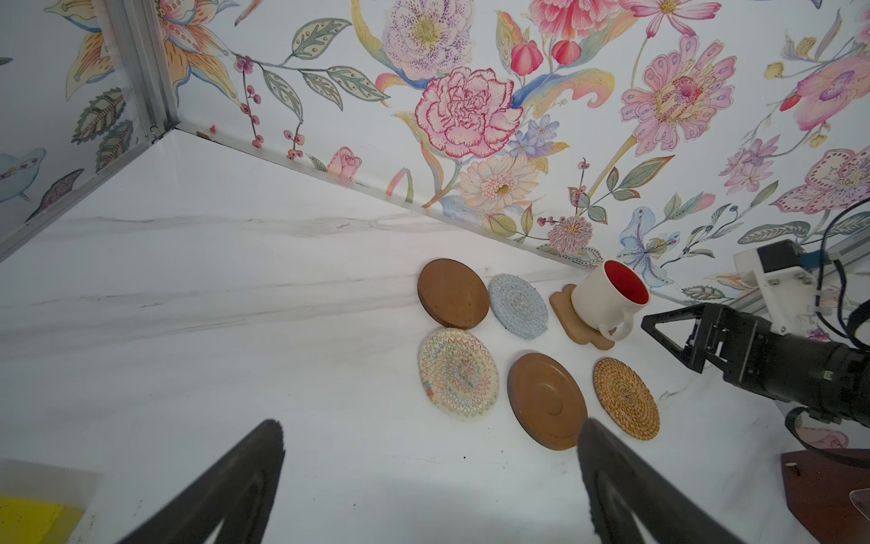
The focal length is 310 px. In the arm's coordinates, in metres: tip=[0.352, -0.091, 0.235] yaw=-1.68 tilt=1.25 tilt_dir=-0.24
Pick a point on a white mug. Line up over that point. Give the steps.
White mug: pixel (611, 293)
Going straight down, the gripper lands at: (334, 521)
Gap right in the image: about 0.331 m
Gap up in the image: about 0.247 m
Image right, in the arm's axes = (cos(yaw), sin(yaw)) = (cos(-1.68), sin(-1.68)) = (-0.109, -0.994)
Image up, in the arm's axes = (-sin(yaw), cos(yaw)) = (0.994, -0.109)
Move = gap right * image right + gap up * image up = 0.331 * (-0.109, -0.994) + 0.247 * (0.994, -0.109) = (0.209, -0.356) m
Goal = tip + move = (0.352, -0.091) + (0.209, -0.356) = (0.561, -0.447) m
Distance to move = sqrt(0.209^2 + (-0.356)^2) = 0.413 m
Lined up before moving (within 0.02 m)? 0.413 >= 0.02, so no
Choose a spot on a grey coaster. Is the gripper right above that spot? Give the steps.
Grey coaster: pixel (518, 304)
Going straight down, the gripper lands at: (334, 521)
Gap right in the image: about 0.222 m
Gap up in the image: about 0.252 m
Image right, in the arm's axes = (cos(yaw), sin(yaw)) = (cos(-1.68), sin(-1.68)) = (-0.109, -0.994)
Image up, in the arm's axes = (-sin(yaw), cos(yaw)) = (0.994, -0.109)
Move = gap right * image right + gap up * image up = 0.222 * (-0.109, -0.994) + 0.252 * (0.994, -0.109) = (0.226, -0.248) m
Goal = tip + move = (0.352, -0.091) + (0.226, -0.248) = (0.578, -0.339) m
Distance to move = sqrt(0.226^2 + (-0.248)^2) = 0.336 m
Lined up (within 0.02 m)? 0.336 >= 0.02, so no
